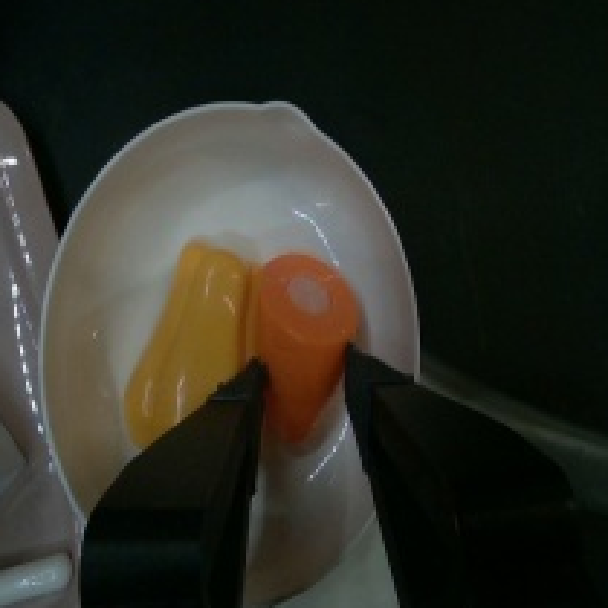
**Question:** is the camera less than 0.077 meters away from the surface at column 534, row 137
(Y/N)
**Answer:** N

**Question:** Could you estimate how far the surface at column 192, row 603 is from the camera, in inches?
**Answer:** It's roughly 2.7 inches from the lens.

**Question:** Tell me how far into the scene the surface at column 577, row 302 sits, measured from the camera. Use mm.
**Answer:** I'd estimate 187 millimeters.

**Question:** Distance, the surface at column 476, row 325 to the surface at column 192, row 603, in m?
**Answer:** My estimate is 0.144 meters.

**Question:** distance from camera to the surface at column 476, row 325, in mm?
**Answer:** Approximately 181 millimeters.

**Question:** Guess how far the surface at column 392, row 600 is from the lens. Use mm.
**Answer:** Depth: 173 millimeters.

